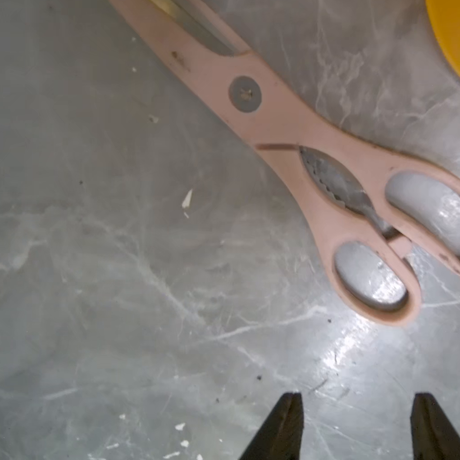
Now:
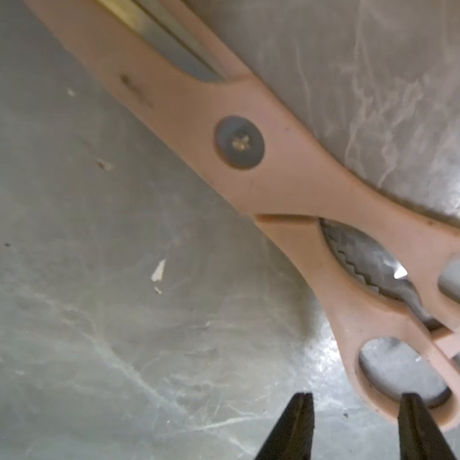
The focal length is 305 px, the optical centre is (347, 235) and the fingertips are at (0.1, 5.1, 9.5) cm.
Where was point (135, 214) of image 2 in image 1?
[173, 155]
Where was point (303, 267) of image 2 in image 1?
[289, 184]
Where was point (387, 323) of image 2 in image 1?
[352, 227]
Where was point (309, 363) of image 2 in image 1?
[299, 273]
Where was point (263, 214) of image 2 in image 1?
[261, 144]
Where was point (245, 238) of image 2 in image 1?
[249, 170]
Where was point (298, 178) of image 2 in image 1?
[284, 119]
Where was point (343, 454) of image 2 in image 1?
[331, 359]
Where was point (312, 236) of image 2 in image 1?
[295, 160]
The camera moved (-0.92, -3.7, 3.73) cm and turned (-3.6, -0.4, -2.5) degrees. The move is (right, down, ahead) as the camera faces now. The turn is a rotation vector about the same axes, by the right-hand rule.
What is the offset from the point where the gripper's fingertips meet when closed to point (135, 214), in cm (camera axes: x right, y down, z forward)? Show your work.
Same point in image 1: (173, 155)
Lens distortion: small
Corrected for the turn = (173, 155) rotated by (3.6, 0.4, 2.5) degrees = (177, 127)
Parallax in y = 127 - 214 = -87 px
Pixels from centre = 127 - 235 = -108 px
Depth = (focal length · move down - pixels from centre · move ahead) / parallax = (305 · (-3.7) - (-108) · 3.73) / (-87) = (-1128.5 - (-402.84)) / (-87) = -725.66 / (-87) = 8.3 cm
Right of the camera = (x - centre x) · depth / focal length = (135 - 347) · 8.3 / 305 = -5.8 cm
Down from the camera = (y - centre y) · depth / focal length = (214 - 235) · 8.3 / 305 = -0.6 cm
From the fingertips = (right, down, depth) - fingertips = (-5.8, -0.6, 8.3) - (0.1, 5.1, 9.5) = (-5.9, -5.7, -1.2) cm
Between the fingers? no
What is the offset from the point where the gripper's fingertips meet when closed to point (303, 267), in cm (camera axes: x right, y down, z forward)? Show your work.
Same point in image 1: (289, 184)
Lens distortion: small
Corrected for the turn = (289, 184) rotated by (3.6, 0.4, 2.5) degrees = (293, 162)
Parallax in y = 162 - 267 = -105 px
Pixels from centre = 162 - 235 = -73 px
Depth = (focal length · move down - pixels from centre · move ahead) / parallax = (305 · (-3.7) - (-73) · 3.73) / (-105) = (-1128.5 - (-272.29)) / (-105) = -856.21 / (-105) = 8.2 cm
Right of the camera = (x - centre x) · depth / focal length = (303 - 347) · 8.2 / 305 = -1.2 cm
Down from the camera = (y - centre y) · depth / focal length = (267 - 235) · 8.2 / 305 = 0.9 cm
From the fingertips = (right, down, depth) - fingertips = (-1.2, 0.9, 8.2) - (0.1, 5.1, 9.5) = (-1.3, -4.2, -1.3) cm
Between the fingers? no
